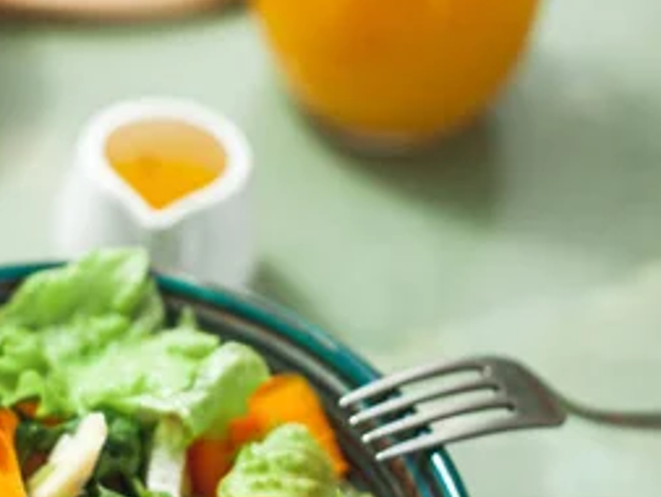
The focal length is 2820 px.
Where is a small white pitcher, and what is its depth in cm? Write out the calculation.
Pixel: (173, 226)
Edge pixels: (71, 166), (252, 228)
Size in the image = sqrt((252 - 71)^2 + (228 - 166)^2) = 191 px
True size: about 4.9 cm
Depth = focal length * true size / size in the image = 2820 * 4.9 / 191 = 72.3 cm
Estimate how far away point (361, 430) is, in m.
0.639
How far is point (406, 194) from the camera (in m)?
0.792
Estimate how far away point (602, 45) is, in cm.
85.0
